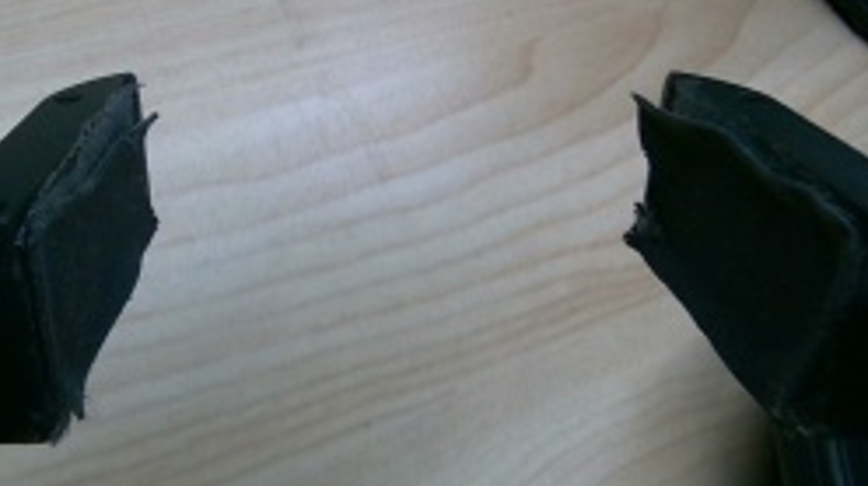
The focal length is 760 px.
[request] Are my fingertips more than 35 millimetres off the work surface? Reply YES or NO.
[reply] YES
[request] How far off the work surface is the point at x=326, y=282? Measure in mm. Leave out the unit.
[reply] 0
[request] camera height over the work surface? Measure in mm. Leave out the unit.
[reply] 177
